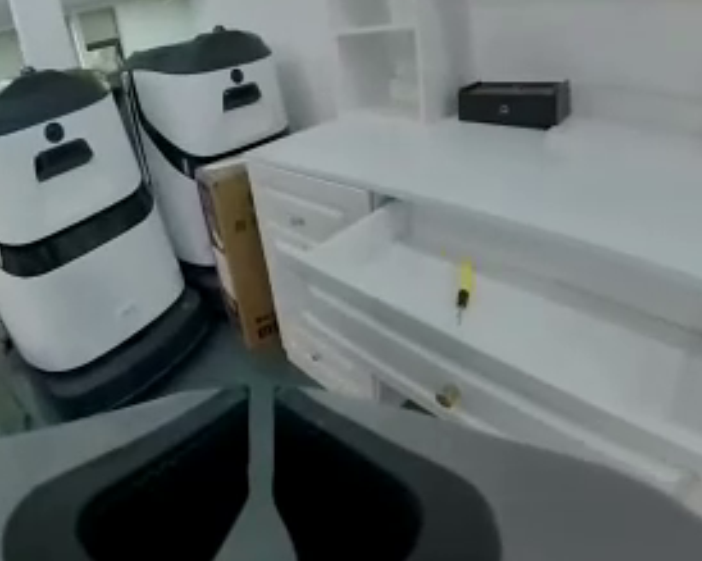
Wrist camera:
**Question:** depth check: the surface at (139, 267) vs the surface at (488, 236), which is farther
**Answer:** The more distant is the surface at (139, 267).

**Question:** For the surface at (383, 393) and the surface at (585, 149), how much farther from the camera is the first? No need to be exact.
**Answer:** The surface at (383, 393) is farther by 31 cm.

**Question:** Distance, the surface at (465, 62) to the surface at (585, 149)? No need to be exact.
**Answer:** Around 44 cm.

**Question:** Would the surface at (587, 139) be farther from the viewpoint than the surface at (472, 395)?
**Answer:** yes

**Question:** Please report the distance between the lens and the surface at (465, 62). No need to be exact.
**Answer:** Estimated at 94 cm.

